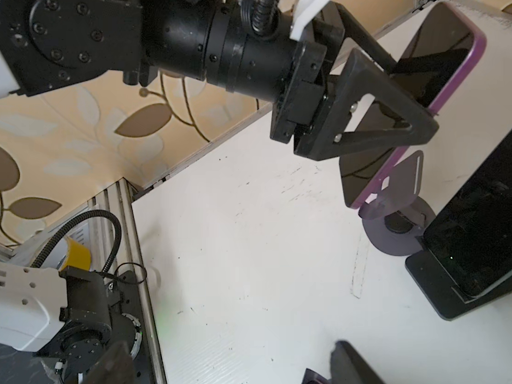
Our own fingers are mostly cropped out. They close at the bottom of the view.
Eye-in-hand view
what's the in-plane offset to the pink phone from the tool tip's line
Measure in mm.
Answer:
138mm to the right, then 71mm up
Looking at this frame, how far are the fingertips from the black stand at column 424, row 276? Measure in mm.
Answer:
332mm
Compute the distance along the gripper's forward axis from the finger tips to the pink phone. Measure in mm.
Answer:
153mm
Is the phone stand at column 400, row 202 leftward or rightward of the gripper?
Answer:
right
how far till the fingertips are even with the phone stand at column 400, row 202
Measure in mm.
Answer:
213mm
